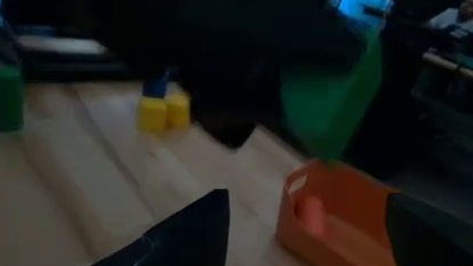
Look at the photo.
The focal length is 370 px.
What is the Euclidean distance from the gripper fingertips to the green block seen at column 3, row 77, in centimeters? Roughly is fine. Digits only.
37
